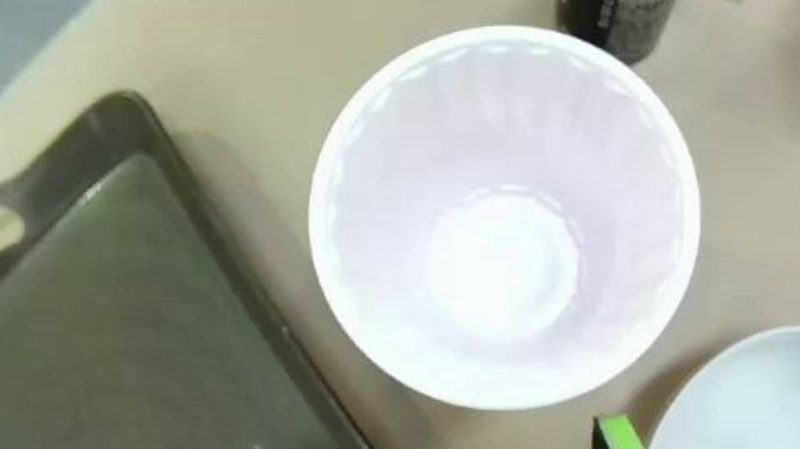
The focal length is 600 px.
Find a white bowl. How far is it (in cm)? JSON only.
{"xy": [506, 197], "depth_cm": 23.6}
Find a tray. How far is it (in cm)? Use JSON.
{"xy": [60, 415], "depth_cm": 25.8}
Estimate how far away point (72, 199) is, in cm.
28.1
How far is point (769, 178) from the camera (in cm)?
22.9
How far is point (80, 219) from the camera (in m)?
0.28
